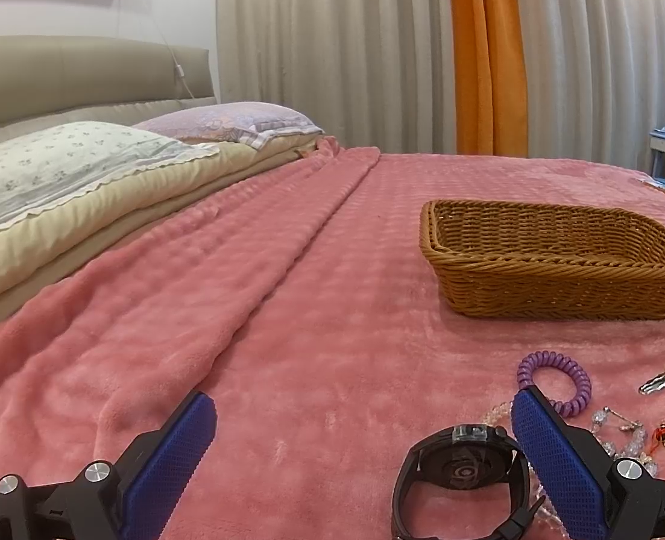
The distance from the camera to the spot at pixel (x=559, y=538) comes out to 11 cm.
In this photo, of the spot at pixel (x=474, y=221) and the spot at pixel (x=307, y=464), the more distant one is the spot at pixel (x=474, y=221).
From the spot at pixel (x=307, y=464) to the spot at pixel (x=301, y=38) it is 222 cm.
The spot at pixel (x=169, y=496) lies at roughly 7 cm from the camera.
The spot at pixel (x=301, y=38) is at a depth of 185 cm.
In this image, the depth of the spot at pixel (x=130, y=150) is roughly 51 cm.
